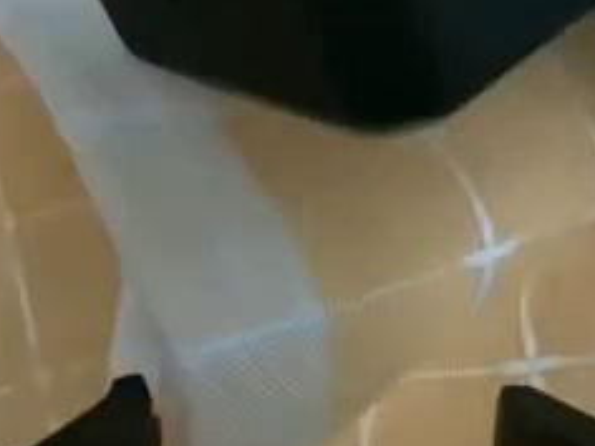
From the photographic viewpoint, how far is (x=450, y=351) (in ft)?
0.481

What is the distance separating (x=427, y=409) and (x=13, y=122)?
0.354 feet

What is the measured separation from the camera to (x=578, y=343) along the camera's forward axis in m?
0.151

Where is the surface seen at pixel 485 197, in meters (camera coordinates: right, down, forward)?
(0.033, -0.004, 0.146)

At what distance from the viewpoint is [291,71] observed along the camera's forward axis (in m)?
0.076

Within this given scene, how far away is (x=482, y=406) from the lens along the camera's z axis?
0.482 feet

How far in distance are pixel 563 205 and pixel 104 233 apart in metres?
0.091

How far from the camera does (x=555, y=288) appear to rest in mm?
153

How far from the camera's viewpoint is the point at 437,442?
0.144 meters

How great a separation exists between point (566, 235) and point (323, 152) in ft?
0.165

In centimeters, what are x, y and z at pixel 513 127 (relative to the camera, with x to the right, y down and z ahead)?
(3.9, -1.7, 15.3)

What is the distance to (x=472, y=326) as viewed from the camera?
0.147 meters

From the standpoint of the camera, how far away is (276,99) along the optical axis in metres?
0.082

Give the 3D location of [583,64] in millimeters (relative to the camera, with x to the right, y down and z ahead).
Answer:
(54, -30, 160)

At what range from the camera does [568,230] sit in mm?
153

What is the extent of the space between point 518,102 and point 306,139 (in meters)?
0.044
